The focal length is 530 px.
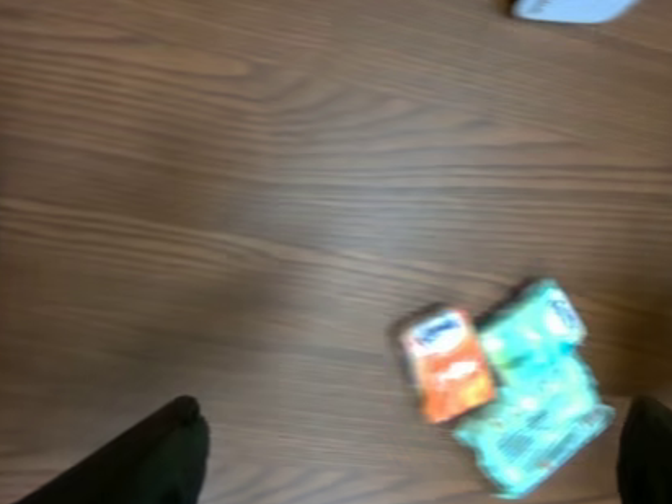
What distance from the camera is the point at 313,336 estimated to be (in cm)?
39.5

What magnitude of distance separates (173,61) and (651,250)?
0.409m

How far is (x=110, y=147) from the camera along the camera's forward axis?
374 mm

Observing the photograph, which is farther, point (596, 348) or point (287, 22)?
point (596, 348)

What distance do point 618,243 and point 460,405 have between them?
0.194m

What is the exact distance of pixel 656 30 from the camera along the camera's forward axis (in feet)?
1.398

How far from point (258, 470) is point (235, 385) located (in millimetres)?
65

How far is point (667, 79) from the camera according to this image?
429mm

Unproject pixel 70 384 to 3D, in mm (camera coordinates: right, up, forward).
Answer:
(-178, -89, 376)

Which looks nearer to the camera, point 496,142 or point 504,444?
point 504,444

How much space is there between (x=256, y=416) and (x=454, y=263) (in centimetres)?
18.6

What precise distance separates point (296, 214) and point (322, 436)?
0.165 meters

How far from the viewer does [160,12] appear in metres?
0.376

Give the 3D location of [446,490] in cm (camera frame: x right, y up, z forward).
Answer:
(8.7, -18.7, 41.2)

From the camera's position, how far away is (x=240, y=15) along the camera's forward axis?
0.383m

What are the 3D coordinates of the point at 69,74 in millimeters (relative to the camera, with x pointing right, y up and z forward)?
(-178, 120, 370)

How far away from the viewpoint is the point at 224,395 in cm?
38.9

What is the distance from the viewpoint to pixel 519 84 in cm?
41.1

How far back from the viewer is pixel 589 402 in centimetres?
39.9

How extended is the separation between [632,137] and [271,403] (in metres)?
0.364

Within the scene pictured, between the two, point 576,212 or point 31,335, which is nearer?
point 31,335
